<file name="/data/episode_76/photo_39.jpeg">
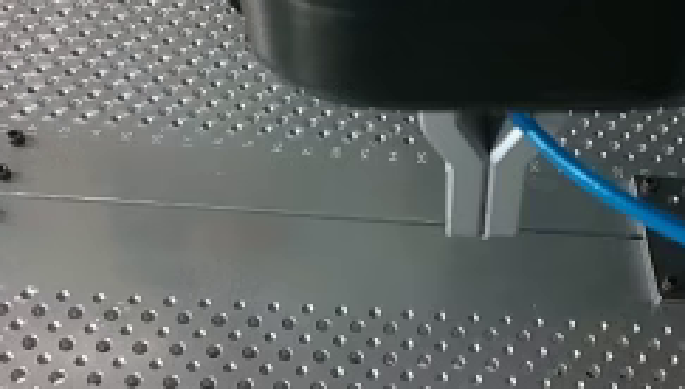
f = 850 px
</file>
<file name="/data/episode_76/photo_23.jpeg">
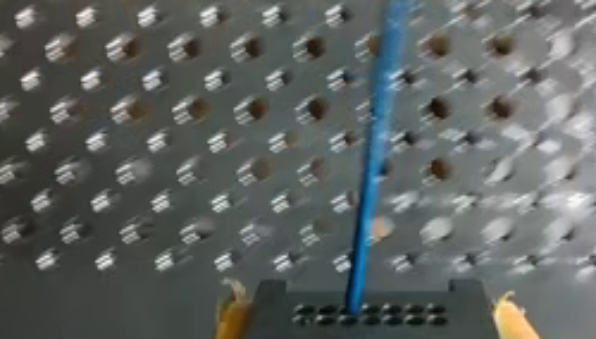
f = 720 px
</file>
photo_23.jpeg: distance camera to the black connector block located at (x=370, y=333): 11.5 cm
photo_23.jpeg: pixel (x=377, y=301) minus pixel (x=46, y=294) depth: -12.5 cm
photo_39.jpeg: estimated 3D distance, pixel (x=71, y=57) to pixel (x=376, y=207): 25.0 cm
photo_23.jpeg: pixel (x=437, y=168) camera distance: 23.3 cm
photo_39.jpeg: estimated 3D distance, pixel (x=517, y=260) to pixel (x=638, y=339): 8.8 cm
